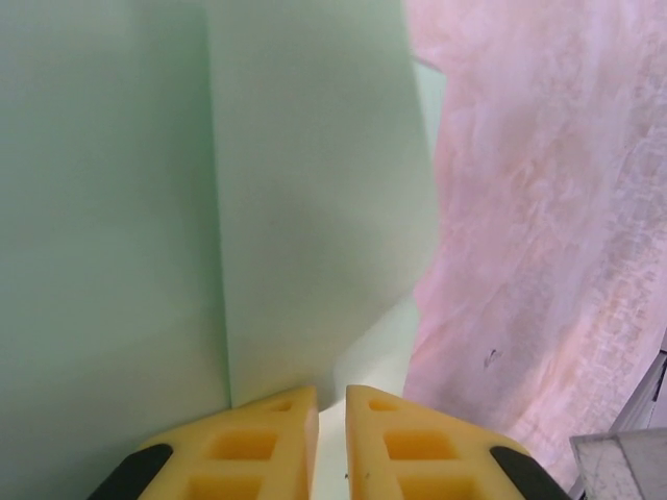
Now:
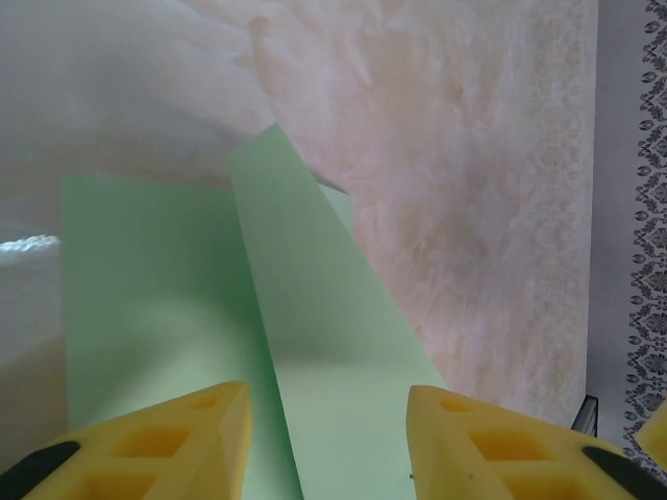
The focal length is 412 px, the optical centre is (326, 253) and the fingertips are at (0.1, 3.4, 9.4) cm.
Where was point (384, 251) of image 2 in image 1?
[475, 179]
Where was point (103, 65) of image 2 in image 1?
out of view
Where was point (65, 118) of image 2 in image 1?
out of view
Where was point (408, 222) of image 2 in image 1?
[513, 136]
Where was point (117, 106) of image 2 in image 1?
out of view
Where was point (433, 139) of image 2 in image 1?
[570, 7]
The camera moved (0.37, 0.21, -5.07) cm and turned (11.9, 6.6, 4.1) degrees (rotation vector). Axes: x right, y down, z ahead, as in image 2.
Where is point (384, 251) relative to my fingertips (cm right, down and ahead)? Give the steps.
Same point in image 1: (475, 179)
Lens distortion: small
With the camera's turn undone = (475, 179) rotated by (-11.9, -6.6, -4.1) degrees = (419, 258)
Parallax in x = 419 − 384 = 35 px
Pixels from centre = 419 − 326 = 93 px
Depth = (focal length × move right − pixels from centre × move ahead) ÷ parallax = (412 × 0.37 − 93 × (-5.07)) ÷ 35 = (152.44 − (-471.51)) ÷ 35 = 623.95 ÷ 35 = 17.8 cm
Right of the camera = (x − centre x) × depth ÷ focal length = (384 − 326) × 17.8 ÷ 412 = 2.5 cm
Down from the camera = (y − centre y) × depth ÷ focal length = (251 − 253) × 17.8 ÷ 412 = -0.1 cm
Offset = (right, down, depth) − fingertips = (2.5, -0.1, 17.8) − (0.1, 3.4, 9.4) = (2.4, -3.5, 8.4) cm
Between the fingers? no
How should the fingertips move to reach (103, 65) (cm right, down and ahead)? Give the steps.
Same point in image 1: out of view, so can't triangulate
Depth ≈ 8.9 cm
Right of the camera = (x − centre x) × depth ÷ focal length = (103 − 326) × 8.9 ÷ 412 = -4.8 cm
Down from the camera = (y − centre y) × depth ÷ focal length = (65 − 253) × 8.9 ÷ 412 = -4.1 cm
Offset = (right, down, depth) − fingertips = (-4.8, -4.1, 8.9) − (0.1, 3.4, 9.4) = (-4.9, -7.5, -0.5) cm
Between the fingers? no
